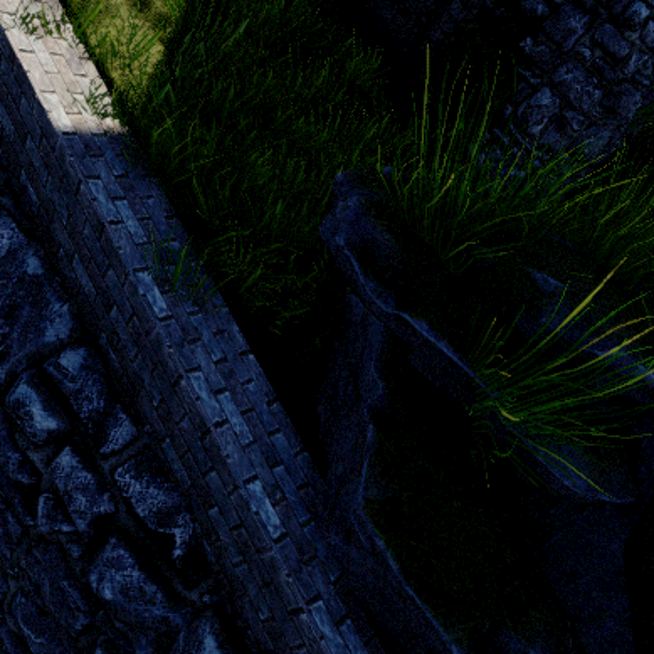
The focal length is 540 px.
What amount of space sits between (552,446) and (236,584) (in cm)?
218

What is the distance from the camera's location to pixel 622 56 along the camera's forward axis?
4.71 m

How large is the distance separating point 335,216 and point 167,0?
3.28 m

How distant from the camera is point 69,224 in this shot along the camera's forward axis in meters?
4.07

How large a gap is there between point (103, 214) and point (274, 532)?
228cm

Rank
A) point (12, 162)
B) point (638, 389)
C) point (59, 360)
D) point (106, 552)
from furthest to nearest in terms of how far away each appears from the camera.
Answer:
point (12, 162) → point (59, 360) → point (106, 552) → point (638, 389)

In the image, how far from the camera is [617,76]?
4.87 metres

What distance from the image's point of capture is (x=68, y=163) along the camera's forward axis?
12.6 feet

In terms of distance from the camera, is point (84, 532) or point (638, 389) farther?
point (84, 532)

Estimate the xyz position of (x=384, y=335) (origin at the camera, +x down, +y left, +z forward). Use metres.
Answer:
(0.05, -0.38, 3.40)

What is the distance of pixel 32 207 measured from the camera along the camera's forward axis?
178 inches

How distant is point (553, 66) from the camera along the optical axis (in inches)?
199

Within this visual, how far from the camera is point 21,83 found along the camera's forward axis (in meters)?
4.07

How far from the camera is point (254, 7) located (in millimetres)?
5269

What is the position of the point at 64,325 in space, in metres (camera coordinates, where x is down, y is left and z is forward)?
(-0.03, 1.87, 4.23)

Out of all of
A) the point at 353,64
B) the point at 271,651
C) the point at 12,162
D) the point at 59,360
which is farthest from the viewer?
the point at 353,64

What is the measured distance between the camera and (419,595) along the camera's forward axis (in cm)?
257

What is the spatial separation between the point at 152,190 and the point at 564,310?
292cm

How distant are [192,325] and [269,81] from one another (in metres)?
2.45

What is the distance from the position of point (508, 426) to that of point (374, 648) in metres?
1.52

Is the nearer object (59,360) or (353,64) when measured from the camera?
(59,360)

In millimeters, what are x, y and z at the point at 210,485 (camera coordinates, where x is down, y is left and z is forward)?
(965, 686, 3495)

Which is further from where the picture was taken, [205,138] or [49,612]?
[49,612]
